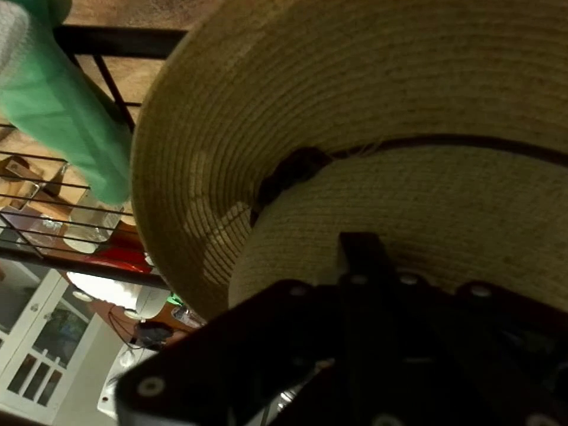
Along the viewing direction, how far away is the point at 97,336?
About 278.7cm.

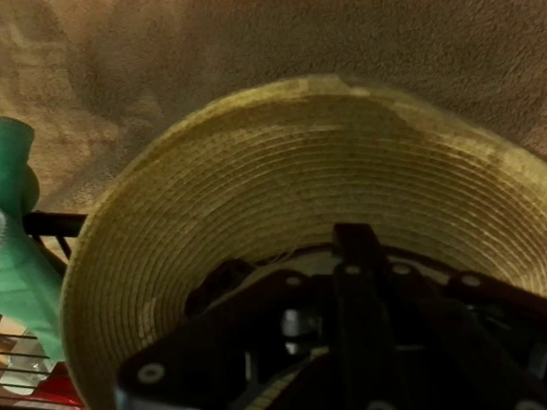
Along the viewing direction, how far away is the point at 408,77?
About 30.9cm.

